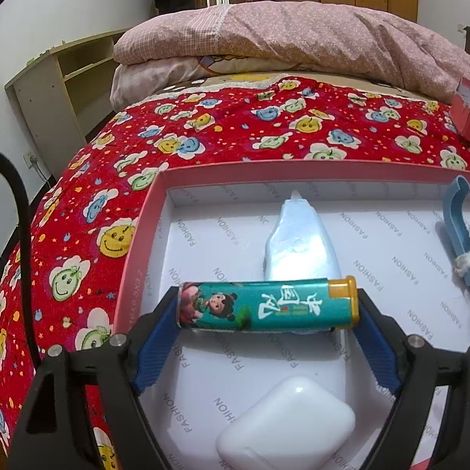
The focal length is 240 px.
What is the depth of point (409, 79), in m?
0.46
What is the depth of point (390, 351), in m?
0.07
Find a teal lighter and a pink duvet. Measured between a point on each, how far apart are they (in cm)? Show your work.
Teal lighter: at (318, 304), depth ≈ 9.6 cm
Pink duvet: at (353, 40), depth ≈ 43.4 cm
Difference in the image plane ≈ 52.2 cm
Depth difference = 43.4 - 9.6 = 33.8 cm
Straight-line distance = sqrt(difference in the image plane^2 + depth difference^2) = sqrt(52.2^2 + 33.8^2) = 62.2 cm
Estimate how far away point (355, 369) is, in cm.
9.9
